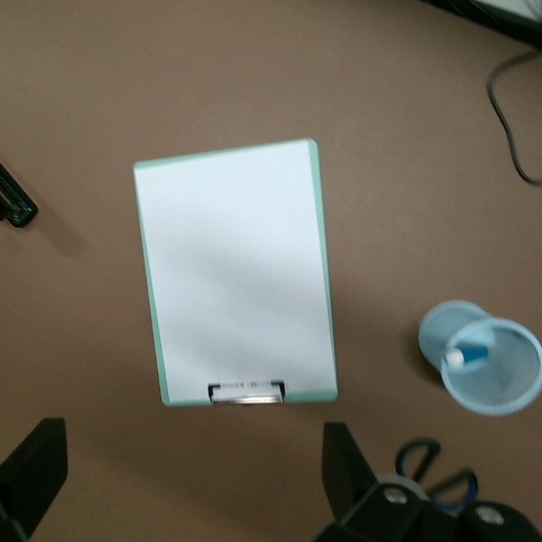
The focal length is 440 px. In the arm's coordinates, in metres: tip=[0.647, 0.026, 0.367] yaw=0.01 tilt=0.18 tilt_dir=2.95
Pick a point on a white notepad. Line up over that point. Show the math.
White notepad: pixel (233, 226)
Spot straight below the gripper: (270, 298)
Error right in the image ≈ -0.043 m
Error up in the image ≈ 0.085 m
Image right, in the arm's axes = (cos(yaw), sin(yaw)) = (cos(0.01), sin(0.01)) = (1.000, 0.010)
Image up, in the arm's axes = (-sin(yaw), cos(yaw)) = (-0.010, 1.000)
Move = error right × image right + error up × image up = -0.043 × (1.000, 0.010) + 0.085 × (-0.010, 1.000) = (-0.044, 0.085) m
Target = tip + move = (0.647, 0.026) + (-0.044, 0.085) = (0.603, 0.111) m
Length of the move = √((-0.044)² + 0.085²) = 0.096 m
Already lined up (within 0.02 m)? 0.096 ≥ 0.02, so no
